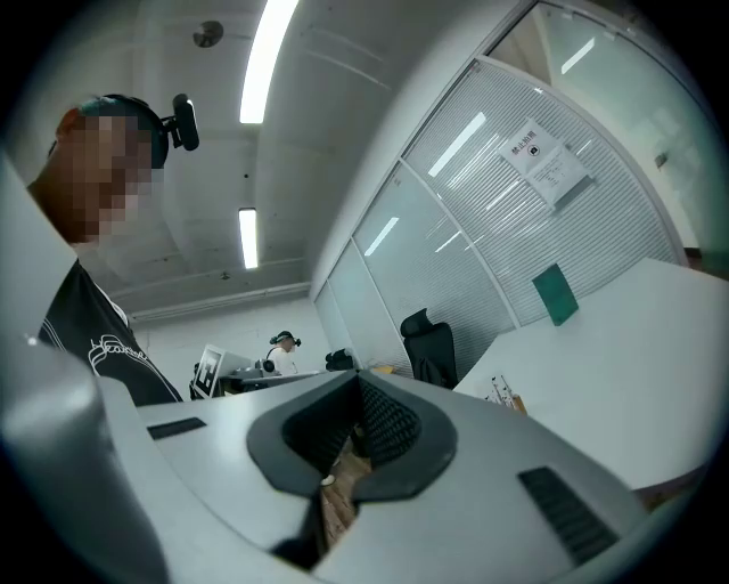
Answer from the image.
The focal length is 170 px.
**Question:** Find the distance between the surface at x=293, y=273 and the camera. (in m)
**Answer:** 4.087 metres

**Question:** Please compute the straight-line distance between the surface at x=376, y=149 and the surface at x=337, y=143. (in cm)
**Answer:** 97.1 centimetres

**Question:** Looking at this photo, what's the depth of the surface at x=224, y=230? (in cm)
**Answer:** 259.7 centimetres

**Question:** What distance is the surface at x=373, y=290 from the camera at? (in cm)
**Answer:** 207.2 centimetres

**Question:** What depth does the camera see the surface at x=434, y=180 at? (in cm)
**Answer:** 117.6 centimetres

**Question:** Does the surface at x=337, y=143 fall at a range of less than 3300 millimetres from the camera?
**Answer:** Yep

